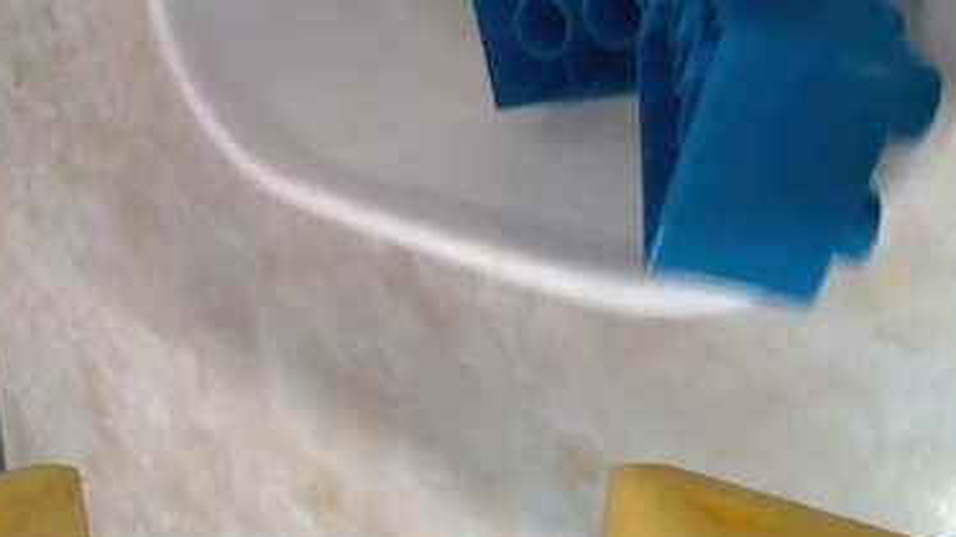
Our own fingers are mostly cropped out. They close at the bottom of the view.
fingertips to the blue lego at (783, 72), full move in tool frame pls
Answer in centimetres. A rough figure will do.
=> right: 4cm; up: 3cm; forward: 2cm
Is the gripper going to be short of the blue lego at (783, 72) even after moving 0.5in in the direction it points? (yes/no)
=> yes
